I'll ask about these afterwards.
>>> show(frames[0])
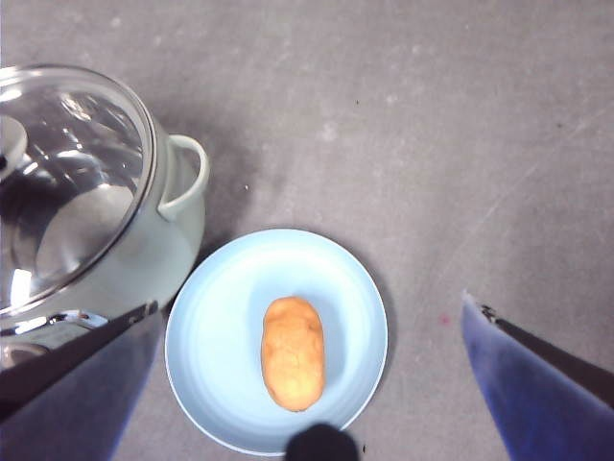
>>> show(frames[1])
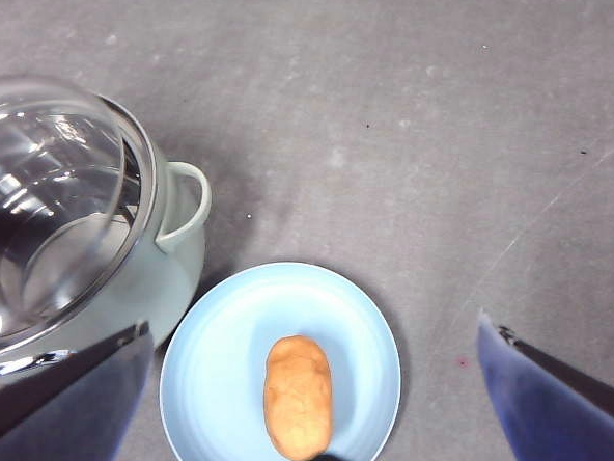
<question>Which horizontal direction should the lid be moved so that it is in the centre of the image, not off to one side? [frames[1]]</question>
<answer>right</answer>
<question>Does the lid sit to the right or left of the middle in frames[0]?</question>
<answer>left</answer>
